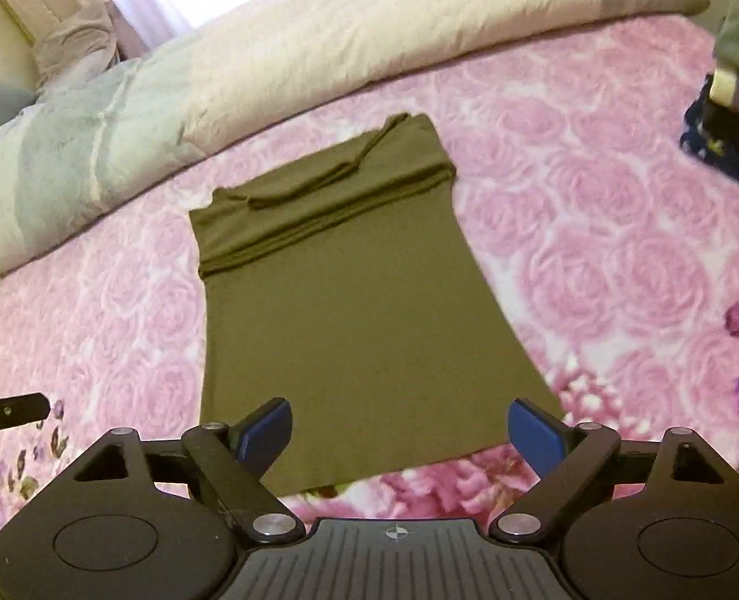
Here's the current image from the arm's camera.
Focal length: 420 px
what's the real distance point (x=374, y=328) to point (x=672, y=92)
(A) 59 centimetres
(B) 122 centimetres
(C) 41 centimetres
(D) 85 centimetres
(A) 59 centimetres
Looking at this photo, what's the depth of point (x=580, y=390)?
(A) 67 centimetres
(B) 34 centimetres
(B) 34 centimetres
closest to cam between point (x=672, y=92) and point (x=721, y=81)?
(A) point (x=672, y=92)
(B) point (x=721, y=81)
(B) point (x=721, y=81)
Point (x=499, y=388) is how far from the camera?
(A) 37 centimetres
(B) 21 centimetres
(C) 65 centimetres
(A) 37 centimetres
